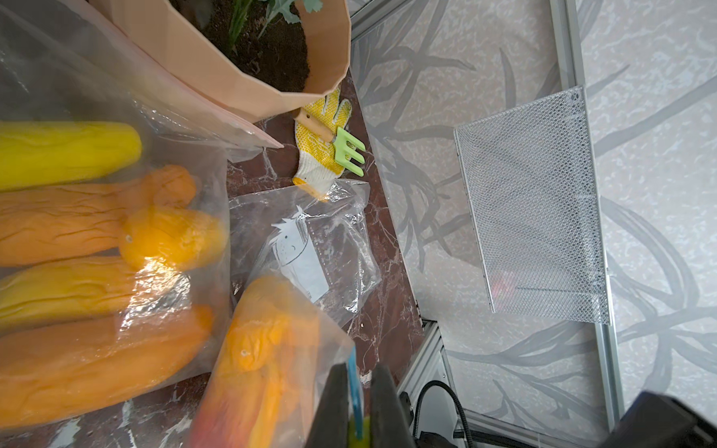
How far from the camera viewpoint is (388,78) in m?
0.620

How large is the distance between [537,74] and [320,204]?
0.434 metres

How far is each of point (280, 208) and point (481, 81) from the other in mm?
441

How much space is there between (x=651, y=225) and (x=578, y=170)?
0.484ft

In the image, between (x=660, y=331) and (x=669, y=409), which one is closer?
(x=669, y=409)

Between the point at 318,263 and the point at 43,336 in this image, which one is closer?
the point at 43,336

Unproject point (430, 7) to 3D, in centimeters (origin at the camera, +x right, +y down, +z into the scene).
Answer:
(14.0, -39.3, 52.5)

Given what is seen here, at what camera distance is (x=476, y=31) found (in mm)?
497

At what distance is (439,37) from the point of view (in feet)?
1.755

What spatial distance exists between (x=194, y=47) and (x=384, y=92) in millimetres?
522

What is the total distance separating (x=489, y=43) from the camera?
1.615 feet

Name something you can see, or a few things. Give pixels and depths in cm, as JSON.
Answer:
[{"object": "flower pot", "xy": [194, 55], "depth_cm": 18.3}]

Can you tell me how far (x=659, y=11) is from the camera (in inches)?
14.55

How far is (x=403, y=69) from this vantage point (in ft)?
1.953

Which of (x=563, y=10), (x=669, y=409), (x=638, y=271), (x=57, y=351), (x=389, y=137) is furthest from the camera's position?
(x=389, y=137)

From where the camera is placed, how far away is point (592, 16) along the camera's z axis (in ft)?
1.334

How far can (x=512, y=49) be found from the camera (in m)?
0.477

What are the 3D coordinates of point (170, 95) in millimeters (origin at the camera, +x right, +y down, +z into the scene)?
(-151, -96, 219)
